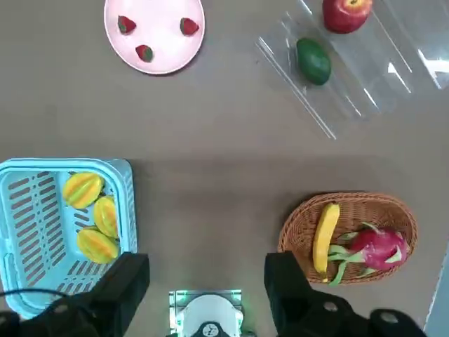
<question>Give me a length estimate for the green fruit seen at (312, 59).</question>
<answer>About 96 mm.</answer>
